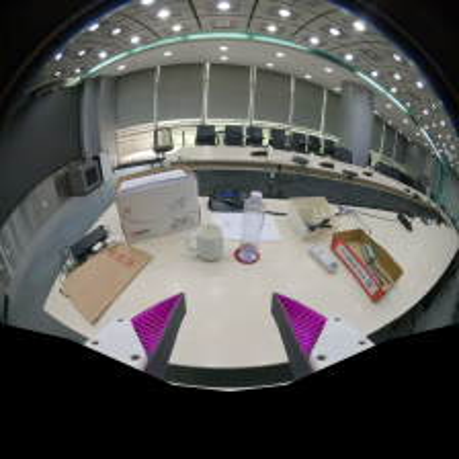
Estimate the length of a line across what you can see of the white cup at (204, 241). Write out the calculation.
Real span ≈ 11.2 cm
Edge pixels: (204, 226), (204, 259)
Span in pixels = 259 - 226 = 33 px
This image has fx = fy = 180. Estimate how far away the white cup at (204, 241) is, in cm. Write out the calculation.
Depth = focal length × real span / span in pixels = 180 × 11.2 / 33 = 61.1 cm
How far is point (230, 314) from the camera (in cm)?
43.7
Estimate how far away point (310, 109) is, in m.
4.60
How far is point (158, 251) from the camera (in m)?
0.62
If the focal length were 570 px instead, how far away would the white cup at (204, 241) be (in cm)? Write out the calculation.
Depth = focal length × real span / span in pixels = 570 × 11.2 / 33 = 193.5 cm
